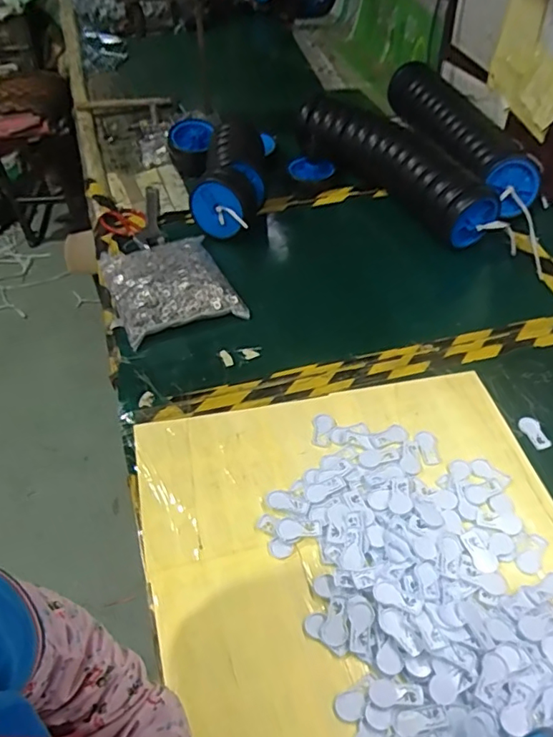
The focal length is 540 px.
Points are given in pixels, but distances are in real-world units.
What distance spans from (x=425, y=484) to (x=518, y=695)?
1.030 feet

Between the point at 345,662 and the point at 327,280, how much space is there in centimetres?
80.3

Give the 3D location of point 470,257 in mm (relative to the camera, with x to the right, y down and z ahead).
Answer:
(439, -237, 1259)

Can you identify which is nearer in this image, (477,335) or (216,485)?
(216,485)

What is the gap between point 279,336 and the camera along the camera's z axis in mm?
1050

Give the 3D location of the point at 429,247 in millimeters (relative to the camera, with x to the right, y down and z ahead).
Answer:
(346, -260, 1262)

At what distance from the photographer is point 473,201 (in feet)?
3.80

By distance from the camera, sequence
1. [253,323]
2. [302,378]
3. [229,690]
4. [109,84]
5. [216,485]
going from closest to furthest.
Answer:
[229,690]
[216,485]
[302,378]
[253,323]
[109,84]

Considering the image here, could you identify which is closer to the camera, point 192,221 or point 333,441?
point 333,441

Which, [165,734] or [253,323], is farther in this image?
[253,323]

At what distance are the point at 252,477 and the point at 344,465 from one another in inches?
5.69

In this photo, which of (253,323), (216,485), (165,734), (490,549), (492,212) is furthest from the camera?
(492,212)

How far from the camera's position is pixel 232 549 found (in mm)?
729

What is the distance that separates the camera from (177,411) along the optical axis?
0.91 metres

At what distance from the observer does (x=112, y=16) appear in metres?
2.24

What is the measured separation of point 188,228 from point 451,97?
854mm

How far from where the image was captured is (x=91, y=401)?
187.5 cm

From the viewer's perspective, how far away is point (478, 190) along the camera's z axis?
1184 millimetres

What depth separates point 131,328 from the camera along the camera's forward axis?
3.354 ft

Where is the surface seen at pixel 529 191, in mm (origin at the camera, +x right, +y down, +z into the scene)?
(574, -387, 1286)

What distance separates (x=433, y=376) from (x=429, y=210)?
0.45 m

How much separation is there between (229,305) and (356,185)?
1.786 feet

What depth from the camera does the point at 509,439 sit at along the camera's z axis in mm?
870
